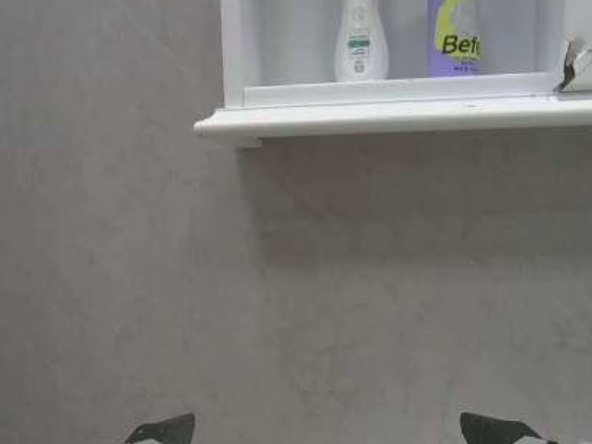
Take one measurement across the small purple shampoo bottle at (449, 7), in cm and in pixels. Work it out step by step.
True size ≈ 4.1 cm
Edge pixels: (429, 7), (478, 7)
Size in pixels = 478 - 429 = 49 px
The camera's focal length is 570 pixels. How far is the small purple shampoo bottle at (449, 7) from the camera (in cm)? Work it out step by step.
Depth = focal length * true size / size in pixels = 570 * 4.1 / 49 = 47.7 cm
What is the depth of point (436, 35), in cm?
48.8
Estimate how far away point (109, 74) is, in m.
0.608
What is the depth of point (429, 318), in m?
0.600
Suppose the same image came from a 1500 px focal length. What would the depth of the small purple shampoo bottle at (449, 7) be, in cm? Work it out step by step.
Depth = focal length * true size / size in pixels = 1500 * 4.1 / 49 = 125.5 cm
